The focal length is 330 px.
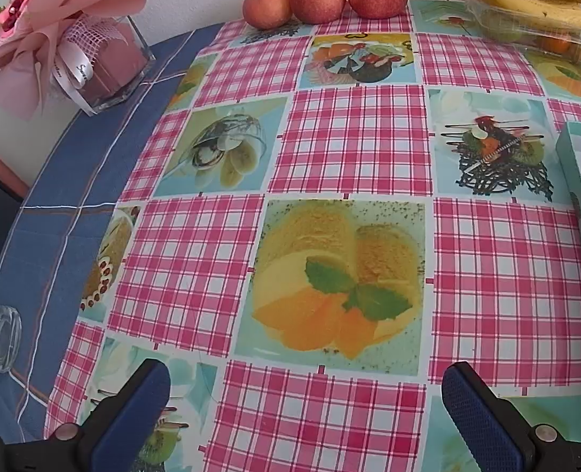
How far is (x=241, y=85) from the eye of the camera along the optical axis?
0.336 m

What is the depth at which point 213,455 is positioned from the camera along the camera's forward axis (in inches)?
6.52

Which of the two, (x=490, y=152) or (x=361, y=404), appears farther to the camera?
(x=490, y=152)

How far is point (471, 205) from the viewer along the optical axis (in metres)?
0.201

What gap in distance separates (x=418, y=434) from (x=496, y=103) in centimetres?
27.1

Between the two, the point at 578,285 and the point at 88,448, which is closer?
the point at 88,448

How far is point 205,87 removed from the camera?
0.358 m

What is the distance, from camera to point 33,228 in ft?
1.177

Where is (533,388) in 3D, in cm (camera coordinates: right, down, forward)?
(14.0, 8.5, 13.5)

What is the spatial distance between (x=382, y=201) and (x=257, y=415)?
0.536 ft

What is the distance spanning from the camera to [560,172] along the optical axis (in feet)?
0.622

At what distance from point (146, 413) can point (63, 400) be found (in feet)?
0.768

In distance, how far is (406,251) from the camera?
0.200 metres

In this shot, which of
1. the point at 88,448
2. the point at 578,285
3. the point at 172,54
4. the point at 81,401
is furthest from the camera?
the point at 172,54

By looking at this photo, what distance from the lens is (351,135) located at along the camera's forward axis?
0.259 meters

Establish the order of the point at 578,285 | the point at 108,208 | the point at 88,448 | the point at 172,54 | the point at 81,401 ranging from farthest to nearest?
the point at 172,54 > the point at 108,208 > the point at 81,401 > the point at 578,285 > the point at 88,448

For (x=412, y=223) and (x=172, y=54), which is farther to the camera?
(x=172, y=54)

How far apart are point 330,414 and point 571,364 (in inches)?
6.02

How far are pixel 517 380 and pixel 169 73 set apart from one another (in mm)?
533

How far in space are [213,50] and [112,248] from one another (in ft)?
1.017

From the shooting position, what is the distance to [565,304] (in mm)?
149

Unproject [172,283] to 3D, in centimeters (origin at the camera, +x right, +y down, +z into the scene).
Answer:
(-9.1, 3.5, 23.9)

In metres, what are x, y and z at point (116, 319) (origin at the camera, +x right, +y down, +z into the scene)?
(-0.146, 0.066, 0.240)
